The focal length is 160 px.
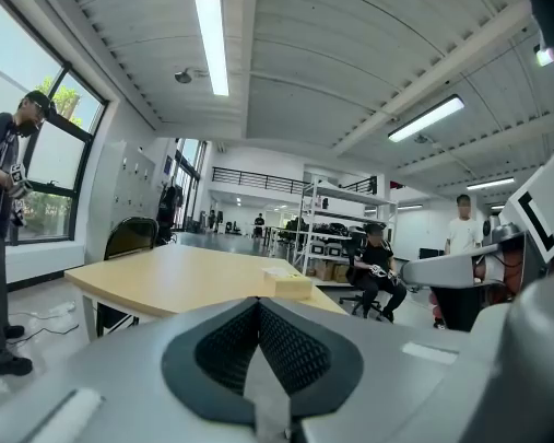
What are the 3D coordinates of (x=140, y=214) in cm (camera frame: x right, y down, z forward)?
(-214.0, -9.7, 208.6)

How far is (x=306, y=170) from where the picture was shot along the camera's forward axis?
5048mm

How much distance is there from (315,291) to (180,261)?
2.322 ft

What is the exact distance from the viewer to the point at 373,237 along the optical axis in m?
1.868

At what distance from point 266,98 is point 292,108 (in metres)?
0.428

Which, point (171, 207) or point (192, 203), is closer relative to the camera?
point (171, 207)

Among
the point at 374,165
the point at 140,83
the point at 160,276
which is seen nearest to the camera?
the point at 160,276

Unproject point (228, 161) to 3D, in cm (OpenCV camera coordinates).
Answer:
(-137.1, -175.3, 446.0)

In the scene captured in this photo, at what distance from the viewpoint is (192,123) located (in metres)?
2.636

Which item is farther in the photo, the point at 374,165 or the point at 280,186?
the point at 280,186

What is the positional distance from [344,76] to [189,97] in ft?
7.120

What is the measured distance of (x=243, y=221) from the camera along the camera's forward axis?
486.2 centimetres

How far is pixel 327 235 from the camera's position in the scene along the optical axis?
267.1cm

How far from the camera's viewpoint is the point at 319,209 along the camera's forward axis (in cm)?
272.1

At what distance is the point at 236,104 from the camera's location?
215.4 cm

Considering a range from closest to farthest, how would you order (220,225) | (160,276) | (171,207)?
(160,276), (171,207), (220,225)

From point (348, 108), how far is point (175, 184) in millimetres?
3399

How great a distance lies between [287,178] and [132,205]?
395.2 cm

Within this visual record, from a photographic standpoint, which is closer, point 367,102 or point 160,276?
point 160,276

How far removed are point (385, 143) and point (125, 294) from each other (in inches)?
151.85

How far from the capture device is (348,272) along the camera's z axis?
225.8 cm

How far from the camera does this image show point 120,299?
327 millimetres

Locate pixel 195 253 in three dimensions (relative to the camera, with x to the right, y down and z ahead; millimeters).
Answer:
(-567, 225, 1049)
